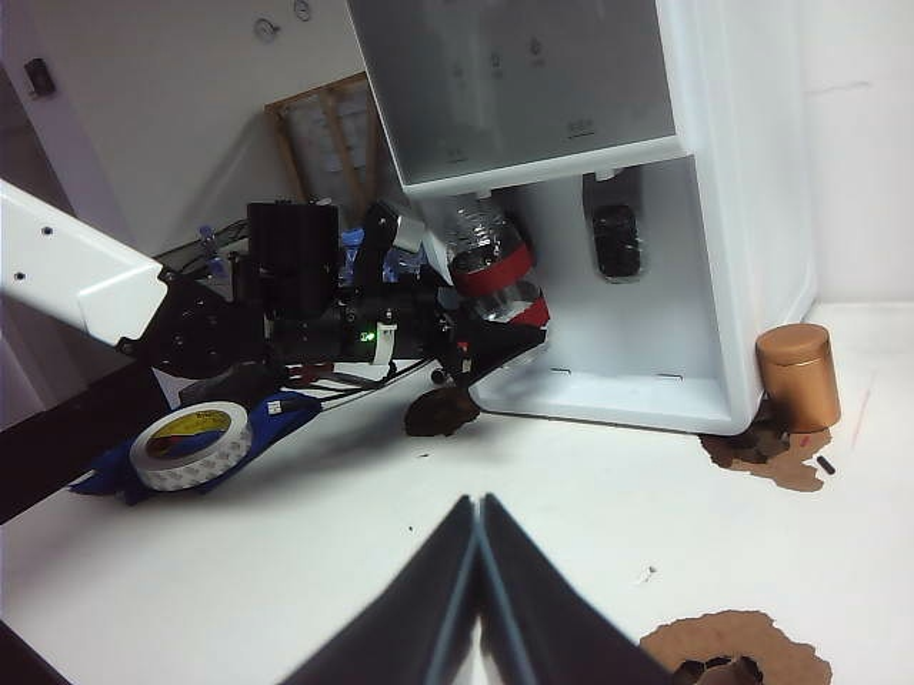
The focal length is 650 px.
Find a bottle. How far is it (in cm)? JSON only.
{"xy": [490, 260], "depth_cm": 48.8}
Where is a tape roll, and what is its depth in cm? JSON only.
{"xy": [166, 467], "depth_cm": 63.6}
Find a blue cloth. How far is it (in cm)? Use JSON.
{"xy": [112, 477], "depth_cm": 70.8}
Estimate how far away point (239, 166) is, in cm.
260.4
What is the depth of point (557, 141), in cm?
43.4
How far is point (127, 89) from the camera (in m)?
2.258
